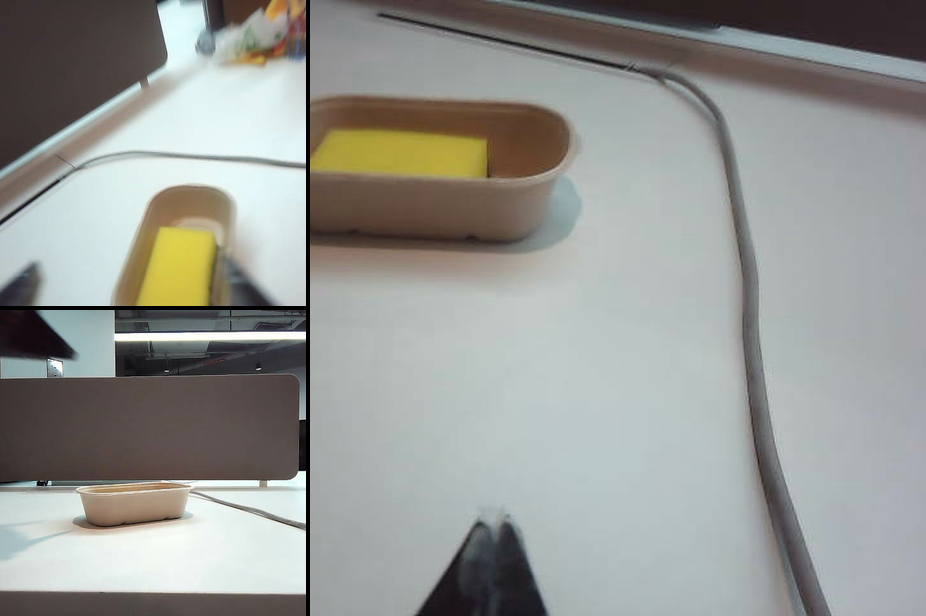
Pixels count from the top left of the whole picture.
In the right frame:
<question>Relative to my fingertips, how far to the side is the rectangular bright yellow cleaning sponge at 397,153? [cm] Roughly is fine. Spell it out.</question>
<answer>Nine centimetres to the left.</answer>
<question>How much approach distance remains between the fingertips and the rectangular bright yellow cleaning sponge at 397,153? [cm] Roughly is fine. Spell it out.</question>
<answer>Thirty centimetres.</answer>
